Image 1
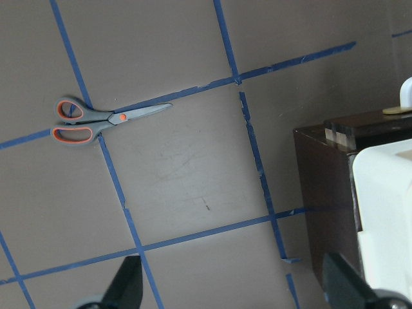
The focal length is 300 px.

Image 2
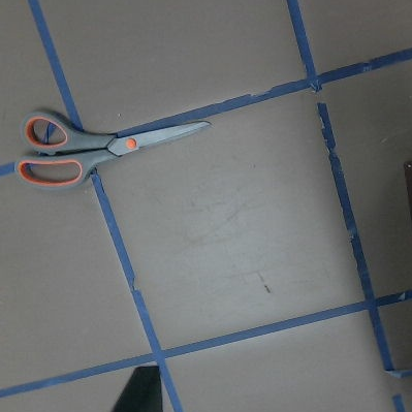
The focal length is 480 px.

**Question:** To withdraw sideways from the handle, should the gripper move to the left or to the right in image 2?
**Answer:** right

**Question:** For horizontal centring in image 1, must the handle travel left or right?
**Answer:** right

